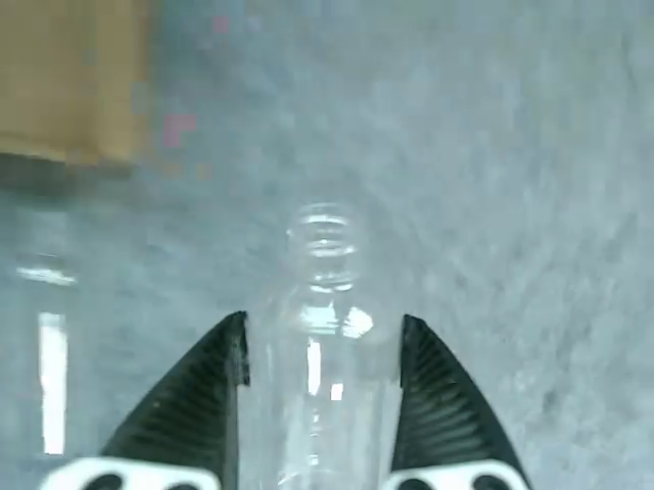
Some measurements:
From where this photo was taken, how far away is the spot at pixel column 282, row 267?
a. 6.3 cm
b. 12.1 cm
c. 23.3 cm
c.
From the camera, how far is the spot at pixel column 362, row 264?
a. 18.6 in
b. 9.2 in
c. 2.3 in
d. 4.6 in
b.
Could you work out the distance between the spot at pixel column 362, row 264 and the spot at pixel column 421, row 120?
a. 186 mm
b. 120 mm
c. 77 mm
c.
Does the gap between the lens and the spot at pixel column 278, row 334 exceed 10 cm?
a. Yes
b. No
a.
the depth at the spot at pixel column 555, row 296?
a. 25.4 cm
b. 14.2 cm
a.
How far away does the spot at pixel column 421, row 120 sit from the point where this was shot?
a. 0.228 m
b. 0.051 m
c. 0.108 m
a.
